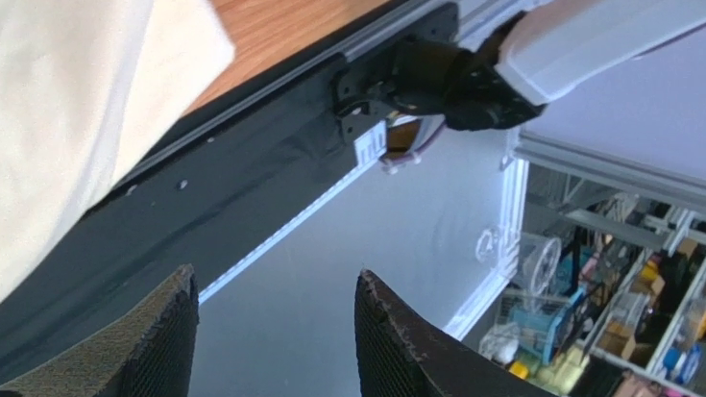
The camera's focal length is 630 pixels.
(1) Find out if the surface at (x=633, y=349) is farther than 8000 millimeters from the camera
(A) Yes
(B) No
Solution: (B)
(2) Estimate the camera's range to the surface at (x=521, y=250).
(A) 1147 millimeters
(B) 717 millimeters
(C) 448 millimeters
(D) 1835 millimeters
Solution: (A)
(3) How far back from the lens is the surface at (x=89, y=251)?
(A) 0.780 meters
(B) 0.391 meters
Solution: (B)
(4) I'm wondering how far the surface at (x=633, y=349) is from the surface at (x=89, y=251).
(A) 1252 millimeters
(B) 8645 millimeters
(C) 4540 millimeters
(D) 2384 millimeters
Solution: (C)
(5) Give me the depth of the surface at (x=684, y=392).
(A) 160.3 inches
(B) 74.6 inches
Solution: (A)
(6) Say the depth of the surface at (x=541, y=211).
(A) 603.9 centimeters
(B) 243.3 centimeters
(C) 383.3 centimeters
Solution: (C)
